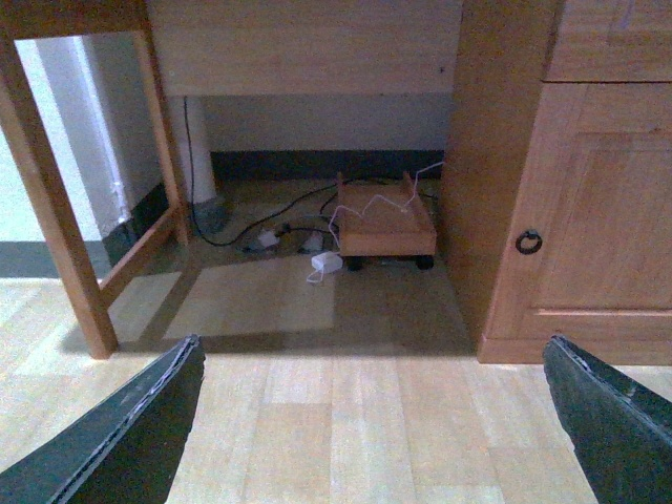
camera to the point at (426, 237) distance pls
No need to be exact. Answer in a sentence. From the viewpoint of this photo, the point at (426, 237) is 110 cm away.
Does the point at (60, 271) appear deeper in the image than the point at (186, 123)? nope
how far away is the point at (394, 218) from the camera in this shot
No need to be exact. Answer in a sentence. Measured from the camera, the point at (394, 218) is 122 cm away.
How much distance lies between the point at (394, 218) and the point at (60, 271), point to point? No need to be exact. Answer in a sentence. A straight line from the point at (394, 218) to the point at (60, 271) would be 83 cm long.
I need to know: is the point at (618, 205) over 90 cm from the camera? nope
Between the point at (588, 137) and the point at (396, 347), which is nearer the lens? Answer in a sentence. Comparing the point at (396, 347) with the point at (588, 137), the nearer to the camera is the point at (588, 137).
